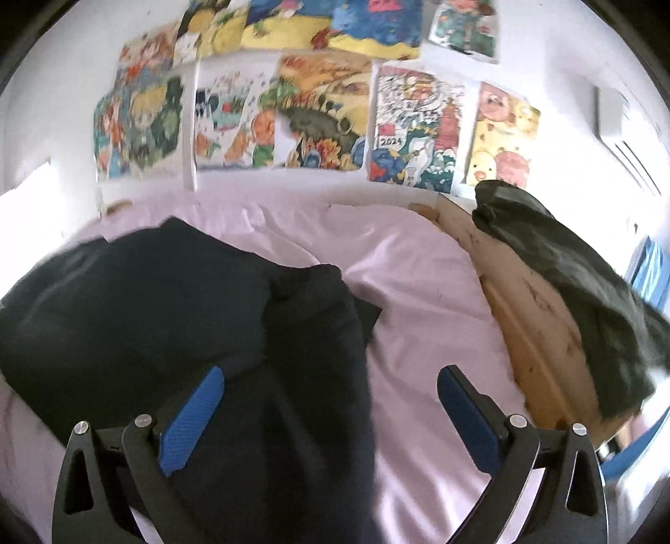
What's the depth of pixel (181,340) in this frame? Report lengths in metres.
0.139

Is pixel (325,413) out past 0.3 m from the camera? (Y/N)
N

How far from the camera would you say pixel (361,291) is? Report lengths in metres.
0.342

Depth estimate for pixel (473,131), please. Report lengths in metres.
0.572

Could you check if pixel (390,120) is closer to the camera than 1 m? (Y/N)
Y

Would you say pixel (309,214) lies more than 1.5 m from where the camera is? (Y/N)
N

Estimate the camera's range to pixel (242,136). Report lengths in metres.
0.617

